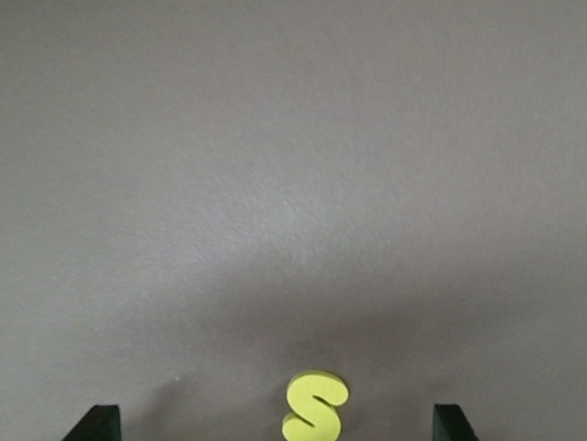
the depth at the spot at (369, 174)?
0.192 metres
Tell me the distance from the camera to the spot at (430, 118).
0.193 metres
Find the distance between the spot at (307, 392) and the camera.
0.182 metres
What distance separates the spot at (310, 392) from the camera?
0.182 metres
